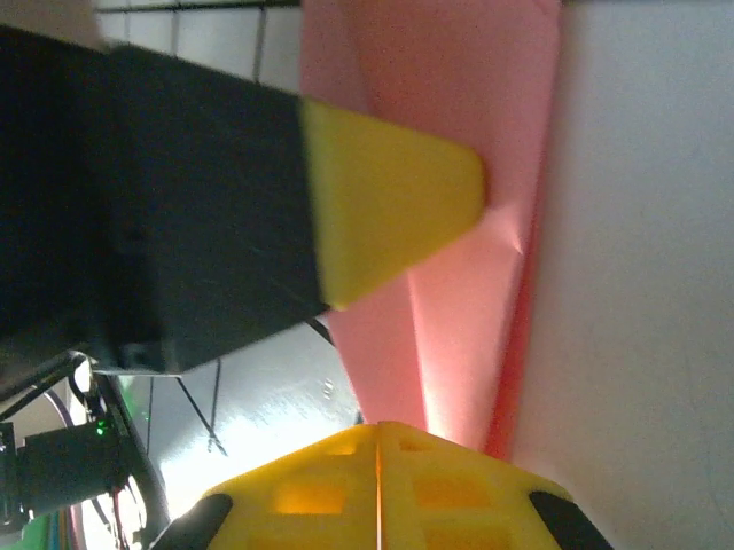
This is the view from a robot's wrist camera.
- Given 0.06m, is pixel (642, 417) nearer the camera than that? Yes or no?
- no
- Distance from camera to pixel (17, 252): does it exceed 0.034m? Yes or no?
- yes
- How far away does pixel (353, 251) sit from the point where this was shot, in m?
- 0.077m
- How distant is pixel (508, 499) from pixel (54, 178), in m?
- 0.090m
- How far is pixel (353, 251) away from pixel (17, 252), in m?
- 0.058m
